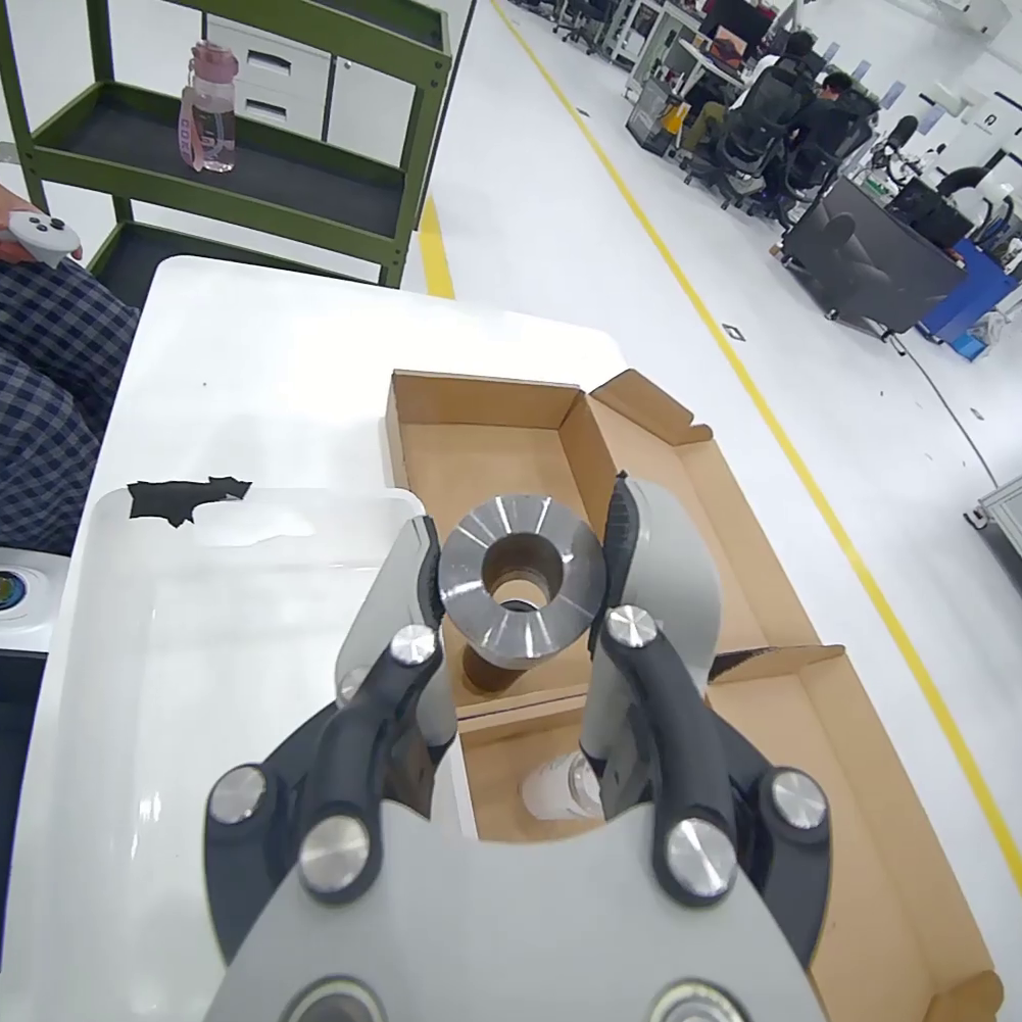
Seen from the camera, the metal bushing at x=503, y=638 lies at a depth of 0.108 meters.
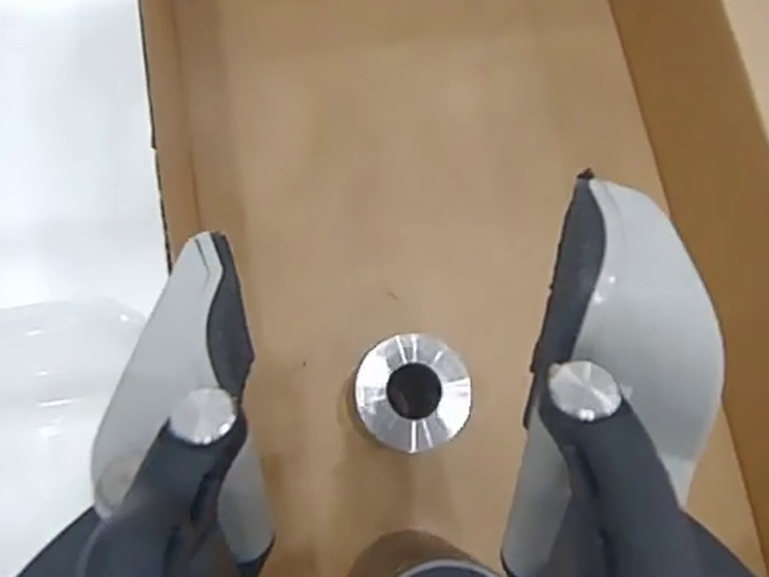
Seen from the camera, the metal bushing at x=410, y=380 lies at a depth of 0.268 meters.
